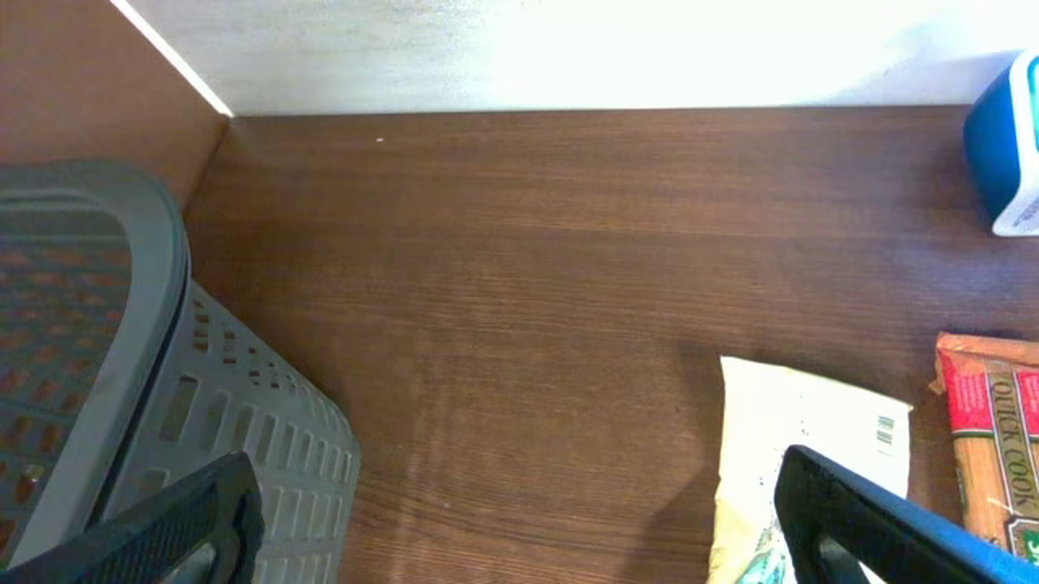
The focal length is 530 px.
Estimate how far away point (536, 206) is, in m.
0.520
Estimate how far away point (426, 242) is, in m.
0.525
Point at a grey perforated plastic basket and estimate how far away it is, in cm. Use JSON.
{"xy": [229, 399], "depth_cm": 24.7}
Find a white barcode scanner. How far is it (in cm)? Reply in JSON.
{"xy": [1000, 128], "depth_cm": 42.1}
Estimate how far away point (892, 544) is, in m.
0.067
